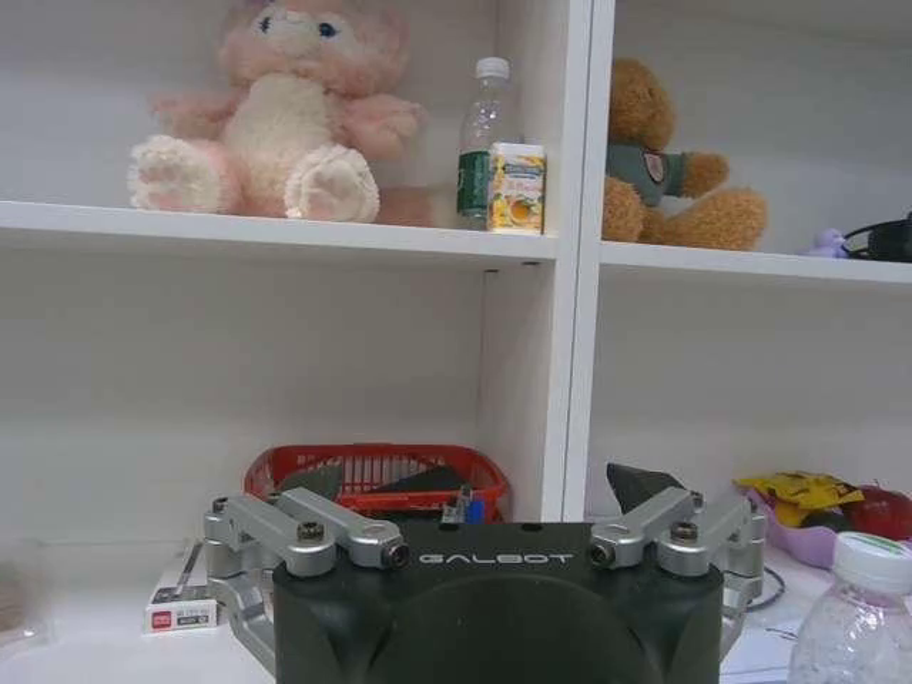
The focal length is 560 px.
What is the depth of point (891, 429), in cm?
81.8
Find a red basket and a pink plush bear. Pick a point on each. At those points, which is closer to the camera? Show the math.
Red basket: at (372, 466), depth ≈ 66.8 cm
Pink plush bear: at (282, 146), depth ≈ 49.2 cm
Depths: 49.2 < 66.8
Closer to the camera: pink plush bear
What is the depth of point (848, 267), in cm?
50.1
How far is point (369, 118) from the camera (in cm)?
52.1
